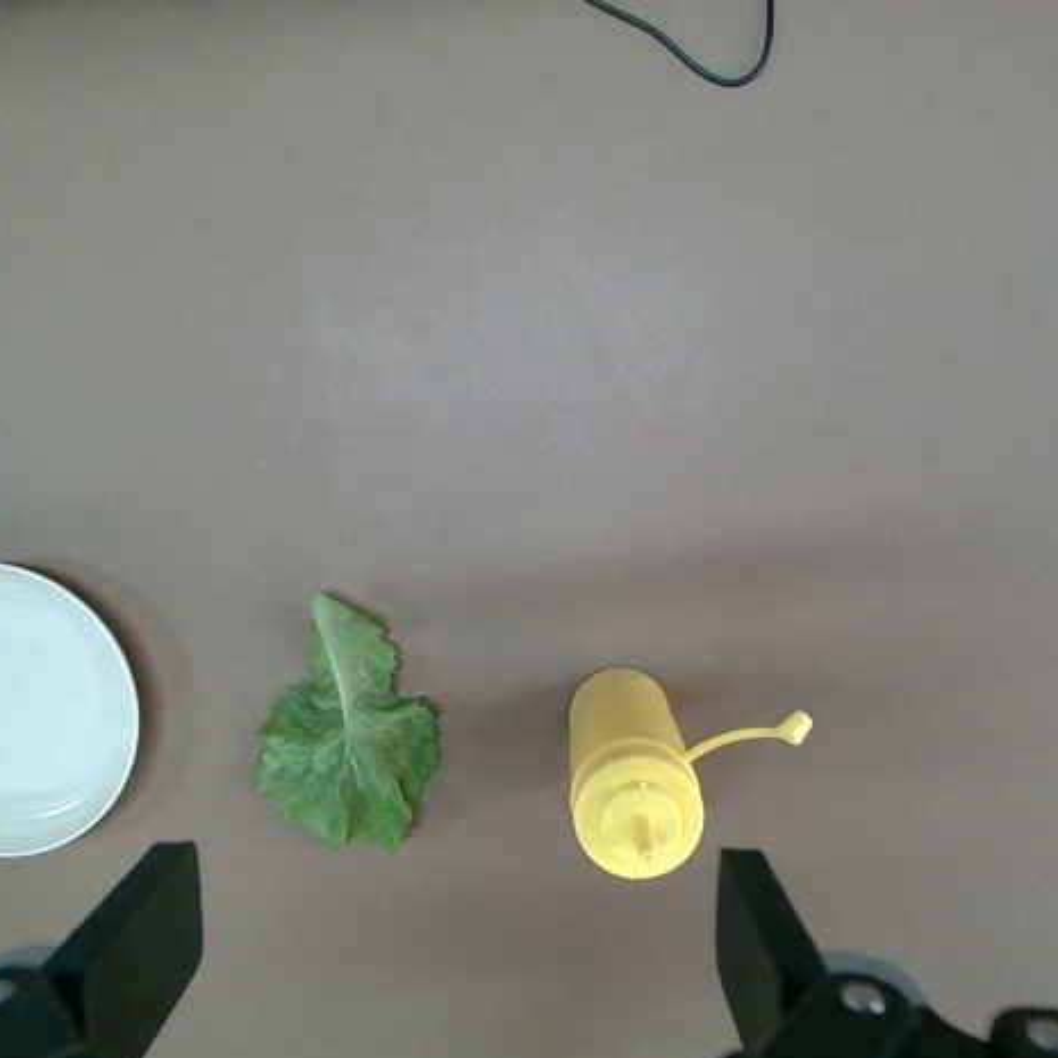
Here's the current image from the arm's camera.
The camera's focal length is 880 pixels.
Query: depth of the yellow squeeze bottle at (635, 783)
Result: about 41.0 centimeters
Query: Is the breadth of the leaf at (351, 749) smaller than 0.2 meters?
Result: yes
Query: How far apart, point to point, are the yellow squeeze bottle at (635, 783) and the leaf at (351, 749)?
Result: about 23.0 centimeters
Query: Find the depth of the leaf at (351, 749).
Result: about 57.0 centimeters
